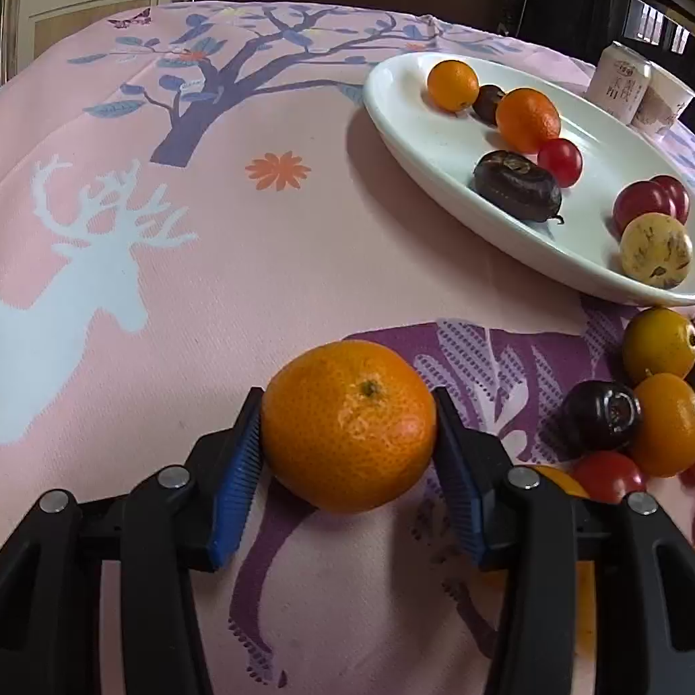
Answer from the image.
Someone ordered these by distance from the lens, farthest first: the paper cup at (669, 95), then the big orange at (347, 417). Is that correct or wrong?
A: wrong
B: correct
Answer:
B
Which side edge, left or right, could the speckled yellow fruit at (661, 338) reach only after the longer sideways trip?
A: left
B: right
Answer:
A
Turned upside down by a half turn, would the image show the paper cup in its right half?
A: yes
B: no
Answer:
B
If you walked around to the far side and faced the camera, would the paper cup be on your left or right relative to the big orange at (347, 417)?
A: left
B: right
Answer:
A
If the big orange at (347, 417) were pulled directly toward the speckled yellow fruit at (661, 338), would it move to the right or left in the image?
A: left
B: right
Answer:
B
Which of the big orange at (347, 417) or the paper cup sits with a smaller gap to the image's upper border?
A: the paper cup
B: the big orange
Answer:
A
